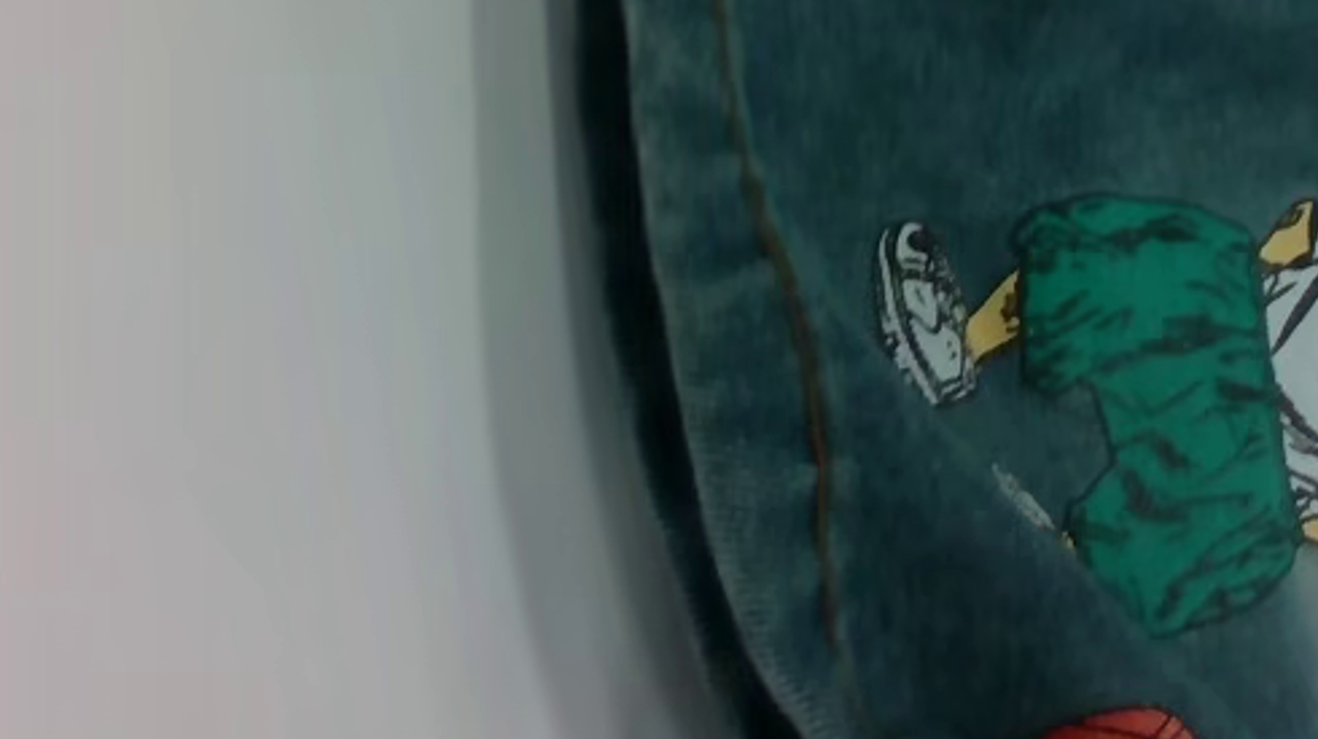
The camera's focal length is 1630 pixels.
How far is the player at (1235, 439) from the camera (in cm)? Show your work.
Physical span ≈ 5.6 cm
Edges: (1201, 210), (1258, 595)
Apparent span = √((1258 - 1201)² + (595 - 210)²) = 389 px
Distance = focal length × physical span / apparent span = 1630 × 5.6 / 389 = 23.5 cm
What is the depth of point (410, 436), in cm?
16.4
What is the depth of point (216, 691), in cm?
14.8
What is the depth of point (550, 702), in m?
0.168
